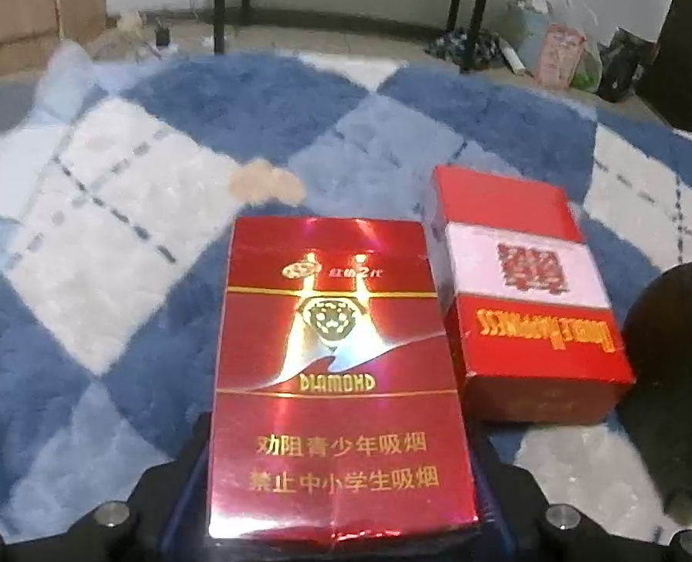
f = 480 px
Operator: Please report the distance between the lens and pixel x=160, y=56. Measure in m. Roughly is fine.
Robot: Somewhere near 1.33 meters.
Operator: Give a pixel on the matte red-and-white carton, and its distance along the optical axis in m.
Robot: x=526, y=298, 0.13 meters
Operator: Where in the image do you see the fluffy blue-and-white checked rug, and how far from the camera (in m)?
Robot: x=155, y=228, 0.17 meters
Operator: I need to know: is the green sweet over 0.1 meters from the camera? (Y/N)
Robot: I can't see the green sweet here.
